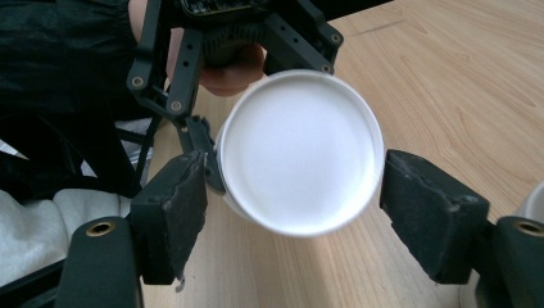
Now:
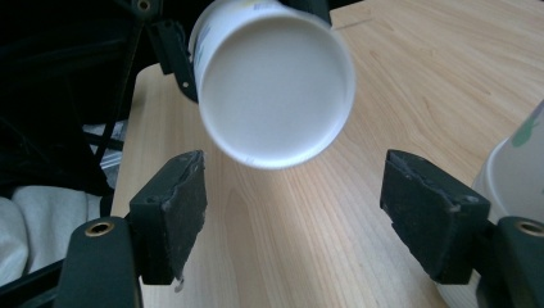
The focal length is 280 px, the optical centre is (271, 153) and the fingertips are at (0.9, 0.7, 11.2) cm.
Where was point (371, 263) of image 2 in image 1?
[395, 287]
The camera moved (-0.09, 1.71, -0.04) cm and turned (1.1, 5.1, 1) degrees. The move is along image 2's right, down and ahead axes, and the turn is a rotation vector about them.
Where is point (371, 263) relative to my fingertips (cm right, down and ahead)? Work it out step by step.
In image 1: (395, 287)
Lens distortion: small
Corrected for the turn = (395, 287) rotated by (-1.1, -5.1, -1) degrees = (369, 287)
Parallax in y = 287 - 263 = 24 px
Pixels from centre = 287 - 153 = 134 px
Depth = (focal length · move down - pixels from centre · move ahead) / parallax = (280 · 1.71 - 134 · (-0.04)) / 24 = (478.8 - (-5.36)) / 24 = 484.16 / 24 = 20.2 cm
Right of the camera = (x - centre x) · depth / focal length = (371 - 271) · 20.2 / 280 = 7.2 cm
Down from the camera = (y - centre y) · depth / focal length = (263 - 153) · 20.2 / 280 = 7.9 cm
From the fingertips = (right, down, depth) - fingertips = (7.2, 7.9, 20.2) - (0.9, 0.7, 11.2) = (6.3, 7.2, 9.0) cm
Between the fingers? no
